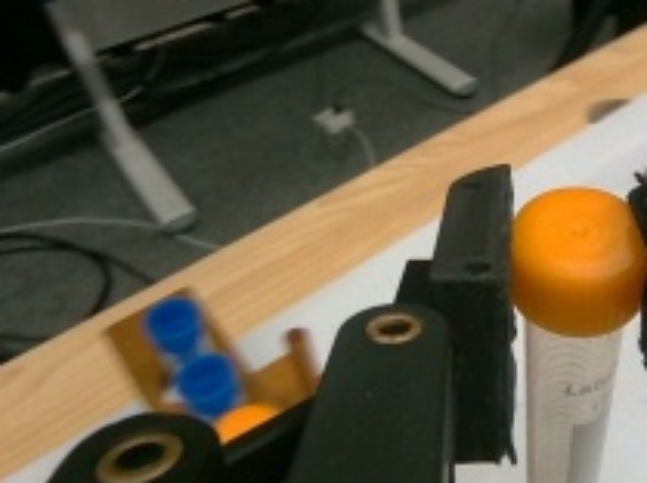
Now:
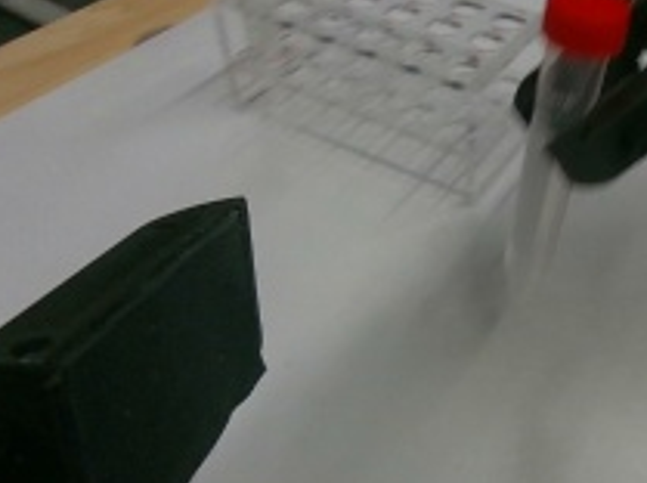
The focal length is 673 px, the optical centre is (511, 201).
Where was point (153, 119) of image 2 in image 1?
[628, 184]
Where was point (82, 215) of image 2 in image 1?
hidden
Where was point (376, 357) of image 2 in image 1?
out of view
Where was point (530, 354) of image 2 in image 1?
out of view
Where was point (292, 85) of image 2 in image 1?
out of view
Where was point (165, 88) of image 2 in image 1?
[632, 158]
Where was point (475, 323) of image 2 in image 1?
out of view
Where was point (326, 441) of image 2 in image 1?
out of view
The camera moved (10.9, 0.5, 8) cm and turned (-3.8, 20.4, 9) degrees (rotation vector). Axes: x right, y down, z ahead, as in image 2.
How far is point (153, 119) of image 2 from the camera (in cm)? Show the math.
Match in image 1: (628, 184)
Lens distortion: small
Without the rotation = (628, 184) rotated by (3.8, -20.4, -9) degrees = (379, 140)
Disparity in x = 379 - 153 = 226 px
Pixels from centre = 379 - 511 = -132 px
Depth = (focal length × move right - pixels from centre × move ahead) / disparity = (673 × 10.9 - (-132) × 8) / 226 = (7335.7 - (-1056)) / 226 = 8391.7 / 226 = 37.1 cm
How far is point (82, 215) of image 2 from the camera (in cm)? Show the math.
Match in image 1: hidden, so can't triangulate
Depth by eye ≈ 31.1 cm
